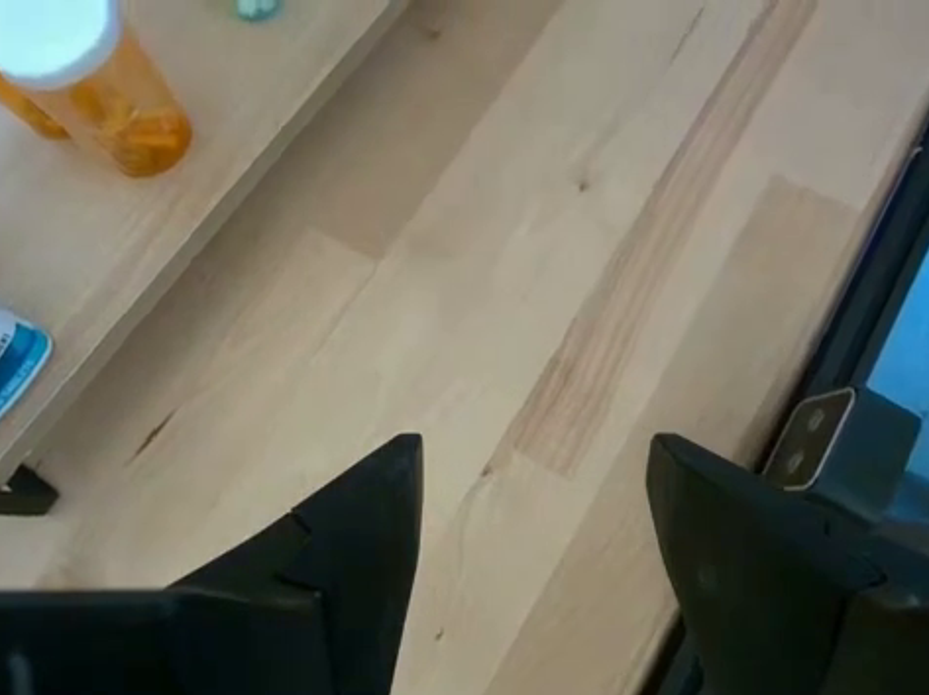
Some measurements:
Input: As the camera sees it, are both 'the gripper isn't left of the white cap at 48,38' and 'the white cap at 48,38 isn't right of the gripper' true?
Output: Yes.
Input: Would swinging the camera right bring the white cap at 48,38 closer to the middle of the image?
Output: No.
